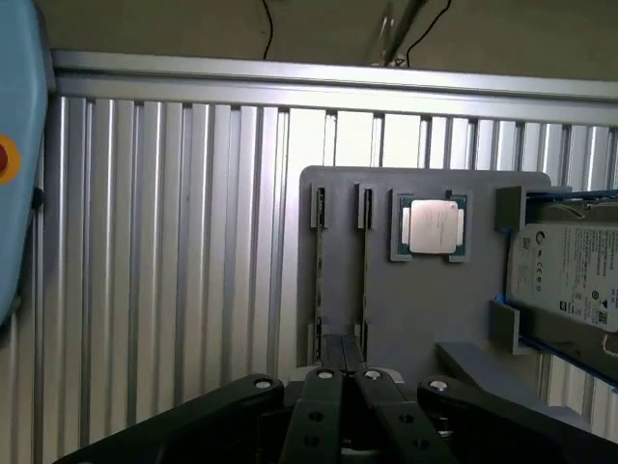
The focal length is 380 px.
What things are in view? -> In view are a black gripper, a grey plate with holders, a CPU, two thin upright boards, a hard drive, a ridged metal surface and part of a light blue device.
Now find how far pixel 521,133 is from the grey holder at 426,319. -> The direct distance between the grey holder at 426,319 and pixel 521,133 works out to 17.8 cm.
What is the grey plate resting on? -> The grey plate is resting on a ridged metal surface.
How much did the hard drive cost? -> The photo can't show what the hard drive cost, so I can't tell.
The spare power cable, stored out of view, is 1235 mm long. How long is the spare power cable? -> The spare power cable is 1235 mm long.
